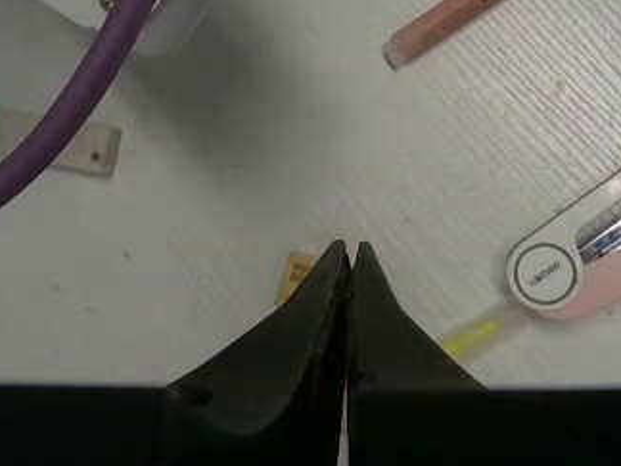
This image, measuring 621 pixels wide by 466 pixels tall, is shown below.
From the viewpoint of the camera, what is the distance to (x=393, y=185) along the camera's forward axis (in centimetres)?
29.3

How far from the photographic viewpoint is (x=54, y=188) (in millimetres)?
334

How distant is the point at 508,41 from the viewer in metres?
0.281

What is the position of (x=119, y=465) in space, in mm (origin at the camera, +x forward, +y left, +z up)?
(34, 8, -10)

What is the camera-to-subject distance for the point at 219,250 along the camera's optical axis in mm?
312

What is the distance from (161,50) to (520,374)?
17.4cm

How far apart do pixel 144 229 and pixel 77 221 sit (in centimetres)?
3.1

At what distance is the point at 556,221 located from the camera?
250 millimetres

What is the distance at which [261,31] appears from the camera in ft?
1.016

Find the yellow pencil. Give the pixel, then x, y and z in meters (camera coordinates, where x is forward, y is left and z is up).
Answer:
(476, 326), at (0.280, -0.062, -0.035)

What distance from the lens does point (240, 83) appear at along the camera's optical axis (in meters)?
0.311

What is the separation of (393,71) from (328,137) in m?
0.037

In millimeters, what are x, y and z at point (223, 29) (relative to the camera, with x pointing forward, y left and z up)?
(315, 36, 85)

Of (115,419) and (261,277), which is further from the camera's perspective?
(261,277)

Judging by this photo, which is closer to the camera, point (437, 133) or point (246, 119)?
point (437, 133)

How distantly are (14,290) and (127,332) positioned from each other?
0.056m

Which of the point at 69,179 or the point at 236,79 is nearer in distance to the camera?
the point at 236,79

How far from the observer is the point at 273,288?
305 mm
